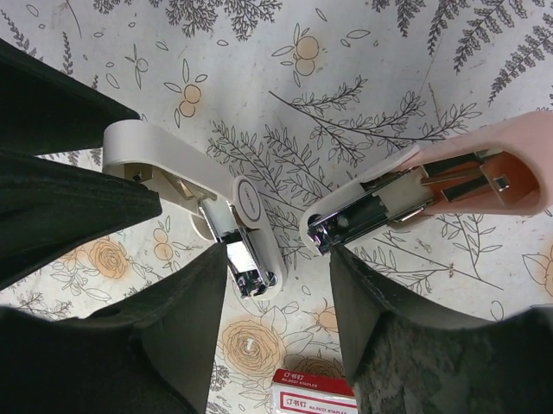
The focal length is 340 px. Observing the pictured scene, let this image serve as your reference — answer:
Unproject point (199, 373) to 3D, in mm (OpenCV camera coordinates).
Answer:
(-24, 49, 101)

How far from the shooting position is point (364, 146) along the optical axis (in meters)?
0.152

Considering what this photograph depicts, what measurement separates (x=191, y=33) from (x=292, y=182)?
87 millimetres

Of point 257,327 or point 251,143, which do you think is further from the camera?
point 257,327

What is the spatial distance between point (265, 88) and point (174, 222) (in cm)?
9.0

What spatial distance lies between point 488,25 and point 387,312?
12.1 cm

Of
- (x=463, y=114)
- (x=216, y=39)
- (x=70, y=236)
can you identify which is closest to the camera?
(x=70, y=236)

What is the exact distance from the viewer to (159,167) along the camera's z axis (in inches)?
4.79

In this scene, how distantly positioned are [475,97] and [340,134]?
0.056m

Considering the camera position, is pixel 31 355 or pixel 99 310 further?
pixel 99 310

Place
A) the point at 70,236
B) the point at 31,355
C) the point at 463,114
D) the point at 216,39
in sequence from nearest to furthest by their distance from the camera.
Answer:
the point at 31,355, the point at 70,236, the point at 463,114, the point at 216,39

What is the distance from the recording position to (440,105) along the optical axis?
139mm

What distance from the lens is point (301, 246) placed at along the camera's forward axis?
173 millimetres

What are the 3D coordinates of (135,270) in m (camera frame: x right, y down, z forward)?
(-0.090, 0.037, 0.209)

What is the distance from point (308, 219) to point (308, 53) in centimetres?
7.4

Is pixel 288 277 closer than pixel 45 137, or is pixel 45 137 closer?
pixel 45 137

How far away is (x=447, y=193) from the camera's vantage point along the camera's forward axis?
0.117m

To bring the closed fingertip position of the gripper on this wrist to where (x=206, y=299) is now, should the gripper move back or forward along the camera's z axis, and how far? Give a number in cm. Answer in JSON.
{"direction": "back", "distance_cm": 4.0}

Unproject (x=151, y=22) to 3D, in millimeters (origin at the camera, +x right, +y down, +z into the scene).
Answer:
(-63, -93, 165)

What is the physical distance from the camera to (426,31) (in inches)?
5.27

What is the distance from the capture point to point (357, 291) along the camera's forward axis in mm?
96

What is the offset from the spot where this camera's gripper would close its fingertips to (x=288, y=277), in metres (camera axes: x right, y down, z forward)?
(0.005, 0.017, 0.031)

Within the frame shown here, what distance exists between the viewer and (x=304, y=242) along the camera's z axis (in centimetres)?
16.7

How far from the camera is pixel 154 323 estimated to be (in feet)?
0.220

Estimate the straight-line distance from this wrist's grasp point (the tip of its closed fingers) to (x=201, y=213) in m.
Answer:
0.043

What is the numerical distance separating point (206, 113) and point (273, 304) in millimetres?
108

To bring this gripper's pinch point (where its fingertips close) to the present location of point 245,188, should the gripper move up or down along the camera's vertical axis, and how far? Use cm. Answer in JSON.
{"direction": "up", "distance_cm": 2.9}
